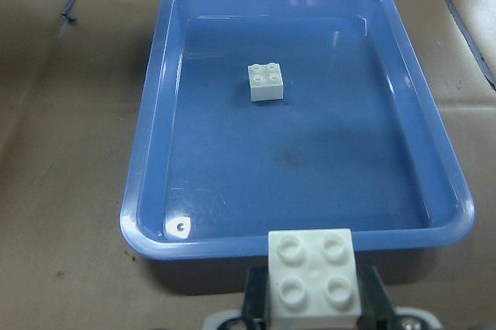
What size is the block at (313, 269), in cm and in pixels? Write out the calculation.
True size ≈ 3.4 cm
Edges: (312, 230), (315, 328)
Apparent size = √((315 − 312)² + (328 − 230)²) = 98 px
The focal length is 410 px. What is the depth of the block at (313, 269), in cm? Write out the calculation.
Distance = focal length × true size ÷ apparent size = 410 × 3.4 ÷ 98 = 14.2 cm
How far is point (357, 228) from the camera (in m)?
0.32
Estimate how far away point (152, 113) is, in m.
0.35
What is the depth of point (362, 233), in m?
0.29
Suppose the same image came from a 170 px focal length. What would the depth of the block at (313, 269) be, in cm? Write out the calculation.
Distance = focal length × true size ÷ apparent size = 170 × 3.4 ÷ 98 = 5.9 cm
